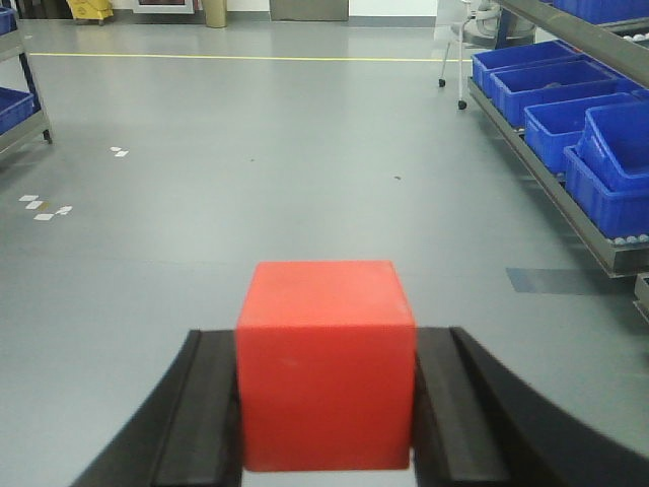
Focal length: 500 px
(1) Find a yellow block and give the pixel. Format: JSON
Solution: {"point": null}
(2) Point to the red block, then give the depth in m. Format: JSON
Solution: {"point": [325, 366], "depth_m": 0.10}
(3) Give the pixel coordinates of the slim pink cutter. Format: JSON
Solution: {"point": null}
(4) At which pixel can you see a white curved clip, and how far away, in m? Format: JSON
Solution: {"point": null, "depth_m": null}
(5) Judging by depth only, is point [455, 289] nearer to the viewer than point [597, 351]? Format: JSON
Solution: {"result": false}
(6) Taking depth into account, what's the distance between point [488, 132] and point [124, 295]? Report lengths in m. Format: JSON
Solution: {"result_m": 1.98}
